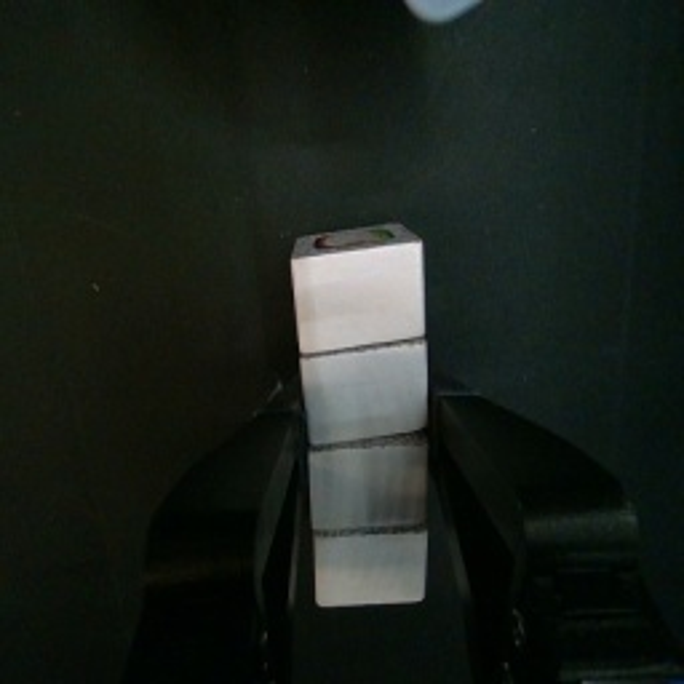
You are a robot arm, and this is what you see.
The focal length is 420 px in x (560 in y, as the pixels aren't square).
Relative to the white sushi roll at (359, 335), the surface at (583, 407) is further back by 2.2 in.
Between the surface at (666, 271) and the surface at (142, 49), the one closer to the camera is the surface at (142, 49).
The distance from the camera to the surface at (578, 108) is 6.2 in.
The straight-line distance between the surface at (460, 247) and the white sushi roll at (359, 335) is 2.5 in.
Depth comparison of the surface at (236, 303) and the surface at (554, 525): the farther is the surface at (236, 303).
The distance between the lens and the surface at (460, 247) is 6.4 in.
